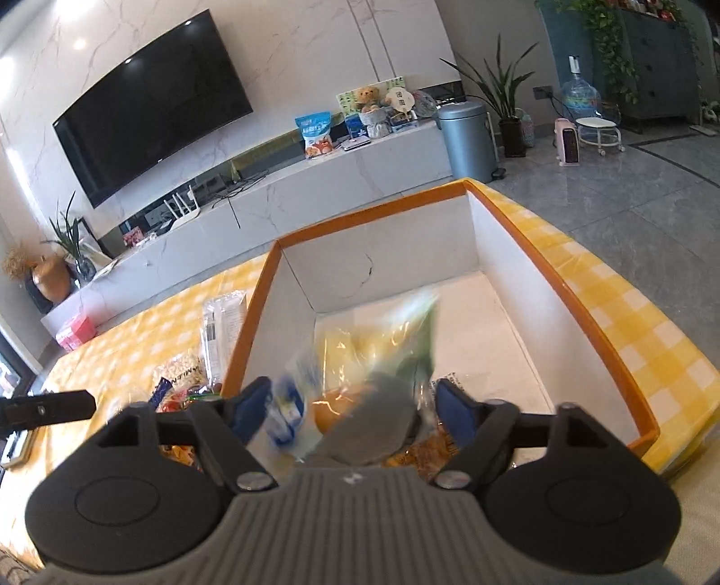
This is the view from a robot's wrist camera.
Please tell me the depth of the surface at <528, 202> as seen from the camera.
Approximately 129.4 centimeters.

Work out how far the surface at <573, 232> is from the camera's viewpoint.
It's roughly 104.5 centimeters from the lens.

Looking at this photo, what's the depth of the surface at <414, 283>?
Looks like 40.4 centimeters.

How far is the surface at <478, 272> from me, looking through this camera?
That's 38.9 centimeters.

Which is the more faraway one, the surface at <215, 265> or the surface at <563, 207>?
That's the surface at <215, 265>.

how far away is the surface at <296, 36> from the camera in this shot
143.0 centimeters or so.

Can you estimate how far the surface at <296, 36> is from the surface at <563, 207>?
Straight line: 163.1 centimeters.

